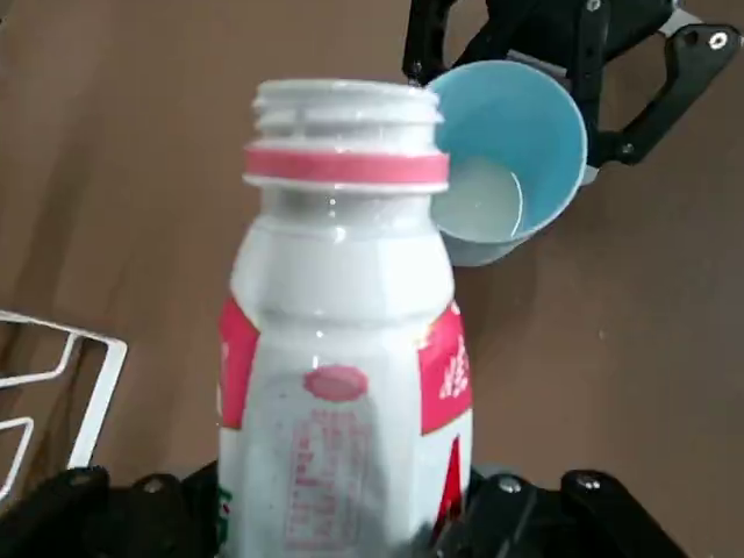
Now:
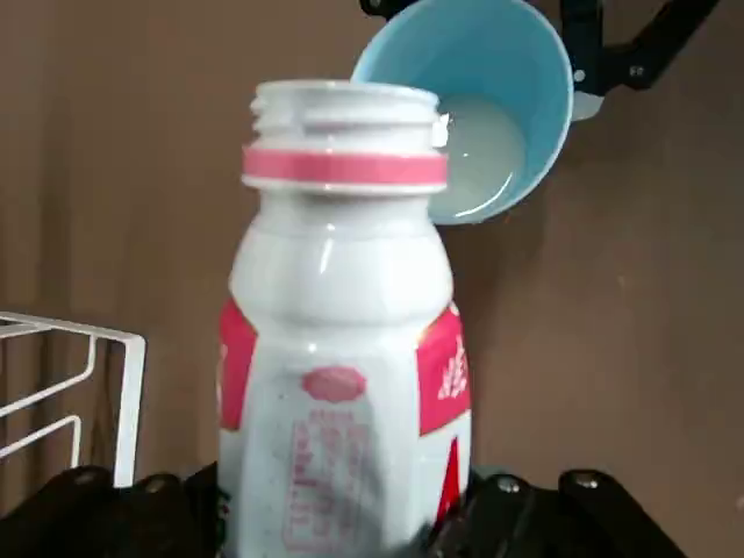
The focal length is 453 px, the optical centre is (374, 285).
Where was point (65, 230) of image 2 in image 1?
[69, 226]
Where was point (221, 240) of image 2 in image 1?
[229, 255]
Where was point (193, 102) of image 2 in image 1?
[227, 129]
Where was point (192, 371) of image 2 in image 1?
[172, 383]
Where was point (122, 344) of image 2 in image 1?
[105, 346]
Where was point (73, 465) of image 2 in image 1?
[8, 478]
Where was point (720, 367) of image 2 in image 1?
[690, 426]
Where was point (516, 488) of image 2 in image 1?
on the gripper
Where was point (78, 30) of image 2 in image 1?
[131, 55]
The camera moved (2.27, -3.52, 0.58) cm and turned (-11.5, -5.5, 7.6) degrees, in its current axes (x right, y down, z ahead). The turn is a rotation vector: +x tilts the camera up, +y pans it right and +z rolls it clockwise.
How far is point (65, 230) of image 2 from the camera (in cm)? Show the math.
Same point in image 1: (69, 226)
Lens distortion: small
Without the rotation = (69, 226) rotated by (11.5, 5.5, -7.6) degrees = (108, 175)
Shift in y = 175 - 230 = -55 px
Pixels from centre = 175 - 285 = -110 px
Depth = (focal length × move down - pixels from centre × move ahead) / shift = (453 × (-3.52) - (-110) × 0.58) / (-55) = (-1594.56 - (-63.8)) / (-55) = -1530.76 / (-55) = 27.8 cm
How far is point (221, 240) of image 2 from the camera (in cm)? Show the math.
Same point in image 1: (229, 255)
Lens distortion: small
Without the rotation = (229, 255) rotated by (11.5, 5.5, -7.6) degrees = (263, 180)
Shift in y = 180 - 240 = -60 px
Pixels from centre = 180 - 285 = -105 px
Depth = (focal length × move down - pixels from centre × move ahead) / shift = (453 × (-3.52) - (-105) × 0.58) / (-60) = (-1594.56 - (-60.9)) / (-60) = -1533.66 / (-60) = 25.6 cm
